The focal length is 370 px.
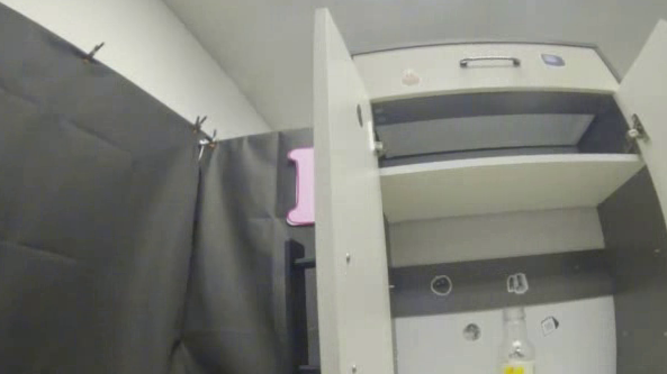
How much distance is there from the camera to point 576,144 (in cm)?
73.5

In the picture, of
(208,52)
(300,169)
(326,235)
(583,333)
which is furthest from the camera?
(208,52)

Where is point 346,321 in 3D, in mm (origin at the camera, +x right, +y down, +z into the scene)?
(9, 100, 220)

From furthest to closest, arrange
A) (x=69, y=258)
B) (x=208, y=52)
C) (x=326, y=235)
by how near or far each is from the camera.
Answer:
(x=208, y=52) → (x=69, y=258) → (x=326, y=235)

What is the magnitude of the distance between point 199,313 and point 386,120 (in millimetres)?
906

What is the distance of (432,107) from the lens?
655mm

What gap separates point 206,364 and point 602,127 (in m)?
1.317

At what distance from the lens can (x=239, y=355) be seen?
97.6 cm

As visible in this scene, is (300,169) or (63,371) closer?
(63,371)

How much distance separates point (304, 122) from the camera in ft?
11.641

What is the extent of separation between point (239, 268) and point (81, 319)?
56.0 centimetres

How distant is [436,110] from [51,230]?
38.04 inches

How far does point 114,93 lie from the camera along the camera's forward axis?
1073mm

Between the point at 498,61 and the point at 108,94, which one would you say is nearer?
the point at 498,61

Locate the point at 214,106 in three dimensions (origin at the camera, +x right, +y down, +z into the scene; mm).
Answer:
(-845, -701, 2467)

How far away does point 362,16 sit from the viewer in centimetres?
226.2

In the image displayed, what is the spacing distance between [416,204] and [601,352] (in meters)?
0.568

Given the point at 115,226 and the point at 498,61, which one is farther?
the point at 115,226

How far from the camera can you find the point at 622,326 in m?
0.530

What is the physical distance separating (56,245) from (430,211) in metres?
0.938

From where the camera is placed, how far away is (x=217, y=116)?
2483mm

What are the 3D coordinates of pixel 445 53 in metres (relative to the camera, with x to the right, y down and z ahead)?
(0.211, -0.312, 0.647)

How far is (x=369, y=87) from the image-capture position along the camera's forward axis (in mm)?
655
